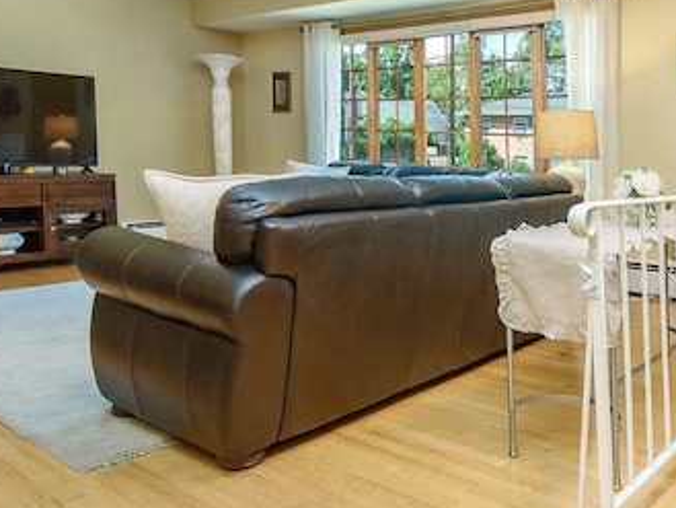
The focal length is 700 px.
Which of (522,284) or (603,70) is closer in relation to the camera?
(522,284)

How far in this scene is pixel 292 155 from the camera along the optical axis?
717cm

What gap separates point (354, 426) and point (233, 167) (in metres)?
5.52

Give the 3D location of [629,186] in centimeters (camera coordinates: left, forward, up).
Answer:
(-109, 247, 25)

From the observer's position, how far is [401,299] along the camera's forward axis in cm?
248

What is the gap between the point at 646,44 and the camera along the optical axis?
4288mm

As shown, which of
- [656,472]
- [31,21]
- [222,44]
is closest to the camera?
[656,472]

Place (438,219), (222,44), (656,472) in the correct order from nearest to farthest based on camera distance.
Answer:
(656,472) < (438,219) < (222,44)

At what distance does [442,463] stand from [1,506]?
1205 mm

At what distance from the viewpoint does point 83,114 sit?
6.39 meters

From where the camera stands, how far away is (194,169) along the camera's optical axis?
753 centimetres

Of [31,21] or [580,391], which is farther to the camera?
[31,21]

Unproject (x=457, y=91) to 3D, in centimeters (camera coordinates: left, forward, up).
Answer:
(-99, 564, 134)

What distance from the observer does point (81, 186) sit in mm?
6279

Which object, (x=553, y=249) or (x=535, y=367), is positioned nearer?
(x=553, y=249)

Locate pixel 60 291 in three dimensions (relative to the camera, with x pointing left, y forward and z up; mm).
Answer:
(1823, 5159, -241)

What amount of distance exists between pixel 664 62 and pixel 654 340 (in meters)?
1.93

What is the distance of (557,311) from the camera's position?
80.4 inches

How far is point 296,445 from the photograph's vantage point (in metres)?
2.34

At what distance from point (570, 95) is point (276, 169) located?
363 centimetres

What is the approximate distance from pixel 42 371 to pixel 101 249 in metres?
1.03

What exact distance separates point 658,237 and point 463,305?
3.11 ft

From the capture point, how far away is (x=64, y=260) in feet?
21.0
